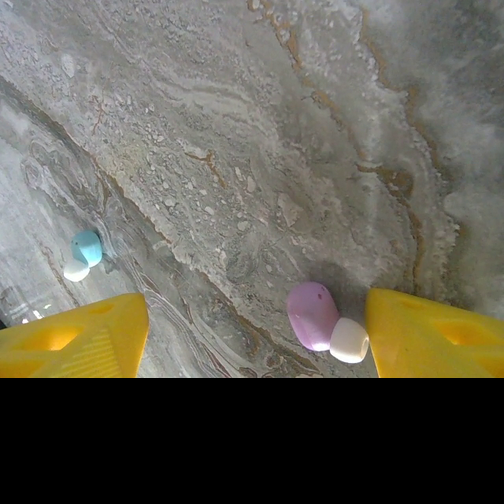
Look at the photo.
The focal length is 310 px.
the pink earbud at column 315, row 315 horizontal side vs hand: Right.
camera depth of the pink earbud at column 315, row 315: 9.3 centimetres.
